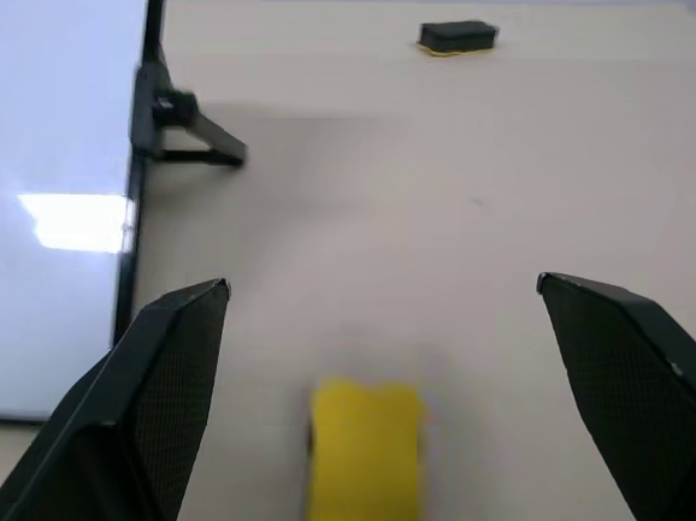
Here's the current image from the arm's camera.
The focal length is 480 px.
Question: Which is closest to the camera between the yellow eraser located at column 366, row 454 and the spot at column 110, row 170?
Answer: the yellow eraser located at column 366, row 454

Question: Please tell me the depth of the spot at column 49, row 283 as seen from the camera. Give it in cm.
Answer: 16.6 cm

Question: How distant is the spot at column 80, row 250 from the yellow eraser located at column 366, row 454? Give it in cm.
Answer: 12.1 cm

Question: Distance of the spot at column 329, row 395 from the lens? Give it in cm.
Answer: 14.8 cm

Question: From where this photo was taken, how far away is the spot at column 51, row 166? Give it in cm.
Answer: 16.9 cm

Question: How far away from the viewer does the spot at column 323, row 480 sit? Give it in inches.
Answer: 5.2 in

